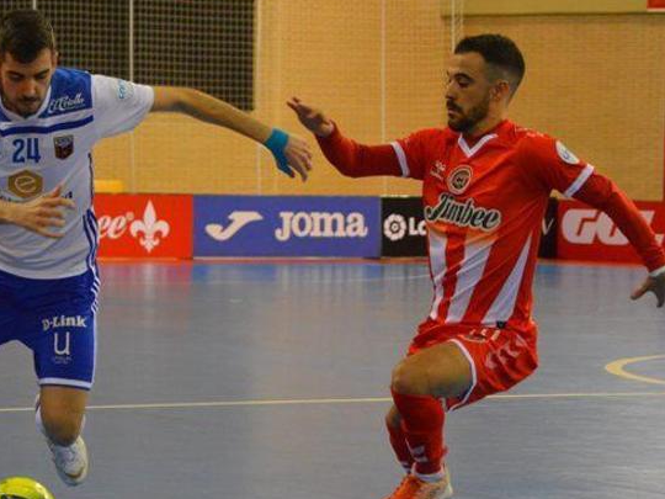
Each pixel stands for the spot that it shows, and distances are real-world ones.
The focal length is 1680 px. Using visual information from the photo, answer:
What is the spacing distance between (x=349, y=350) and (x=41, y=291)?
6.72 meters

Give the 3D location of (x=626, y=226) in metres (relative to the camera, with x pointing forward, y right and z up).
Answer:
(6.81, 1.18, 0.09)

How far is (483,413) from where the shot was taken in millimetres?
9811

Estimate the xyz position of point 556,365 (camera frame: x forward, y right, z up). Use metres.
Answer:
(12.38, 1.64, -0.85)

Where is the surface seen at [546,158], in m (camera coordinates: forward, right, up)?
(6.85, 0.87, 0.37)

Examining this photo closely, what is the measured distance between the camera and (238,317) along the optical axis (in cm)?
1579

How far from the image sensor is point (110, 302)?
1734cm

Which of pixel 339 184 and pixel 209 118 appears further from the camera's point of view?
pixel 339 184

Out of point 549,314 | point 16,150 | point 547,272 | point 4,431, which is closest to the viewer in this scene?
point 16,150

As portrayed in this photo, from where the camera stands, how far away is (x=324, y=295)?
19080 mm

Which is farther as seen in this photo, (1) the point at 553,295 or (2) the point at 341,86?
(2) the point at 341,86

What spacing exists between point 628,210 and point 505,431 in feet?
8.38

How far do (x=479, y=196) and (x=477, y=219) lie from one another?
10cm

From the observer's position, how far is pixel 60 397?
261 inches

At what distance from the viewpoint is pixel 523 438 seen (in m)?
8.90

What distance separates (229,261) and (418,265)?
293cm

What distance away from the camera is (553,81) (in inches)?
1283

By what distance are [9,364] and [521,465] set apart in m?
4.93

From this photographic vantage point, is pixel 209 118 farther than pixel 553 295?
No

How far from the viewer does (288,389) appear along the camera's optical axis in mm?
10676

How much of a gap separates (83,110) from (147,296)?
11719 mm

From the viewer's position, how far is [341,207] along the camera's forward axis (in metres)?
27.4

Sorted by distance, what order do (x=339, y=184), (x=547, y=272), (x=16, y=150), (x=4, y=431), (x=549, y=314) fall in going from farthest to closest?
1. (x=339, y=184)
2. (x=547, y=272)
3. (x=549, y=314)
4. (x=4, y=431)
5. (x=16, y=150)
